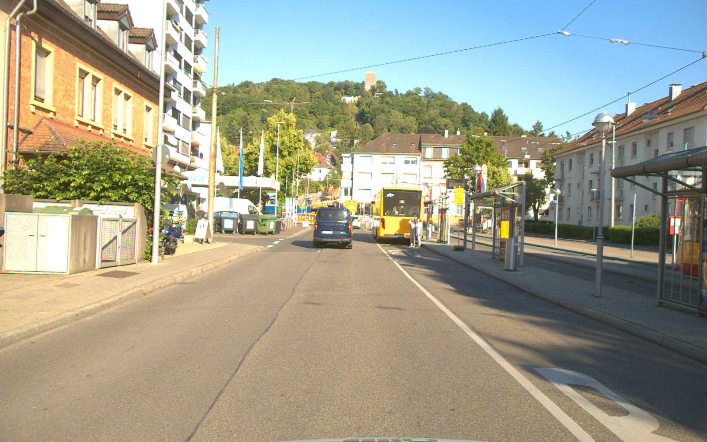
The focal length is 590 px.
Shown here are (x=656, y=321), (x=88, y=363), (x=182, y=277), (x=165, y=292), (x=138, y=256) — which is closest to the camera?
(x=88, y=363)

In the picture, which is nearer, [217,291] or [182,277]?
[217,291]

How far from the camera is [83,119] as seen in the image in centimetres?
2290

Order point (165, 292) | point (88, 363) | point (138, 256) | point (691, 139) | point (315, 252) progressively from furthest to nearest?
point (691, 139)
point (315, 252)
point (138, 256)
point (165, 292)
point (88, 363)

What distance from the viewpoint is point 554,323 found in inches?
375

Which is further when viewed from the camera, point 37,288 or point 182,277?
point 182,277

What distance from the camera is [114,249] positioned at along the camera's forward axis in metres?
16.5

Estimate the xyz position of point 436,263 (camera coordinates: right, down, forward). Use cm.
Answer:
(290, 163, 2225)

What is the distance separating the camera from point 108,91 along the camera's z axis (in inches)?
975

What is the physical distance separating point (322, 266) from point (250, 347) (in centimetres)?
1225

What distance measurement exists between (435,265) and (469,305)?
10.2m

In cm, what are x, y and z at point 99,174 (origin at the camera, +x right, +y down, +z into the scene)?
(-768, -120, 1760)

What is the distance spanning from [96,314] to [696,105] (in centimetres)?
5123

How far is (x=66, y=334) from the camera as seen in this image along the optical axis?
8.07 m

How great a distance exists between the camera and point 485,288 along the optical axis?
14.7 m

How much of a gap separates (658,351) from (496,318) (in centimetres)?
269

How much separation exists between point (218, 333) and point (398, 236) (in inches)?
1064

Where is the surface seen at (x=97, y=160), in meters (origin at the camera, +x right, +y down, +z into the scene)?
(-7.66, -1.59, 17.37)

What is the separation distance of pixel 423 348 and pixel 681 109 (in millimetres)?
52626

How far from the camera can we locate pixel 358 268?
18958 mm

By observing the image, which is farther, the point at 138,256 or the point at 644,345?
the point at 138,256

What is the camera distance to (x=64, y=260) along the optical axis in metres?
12.9

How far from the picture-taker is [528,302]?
1216 centimetres
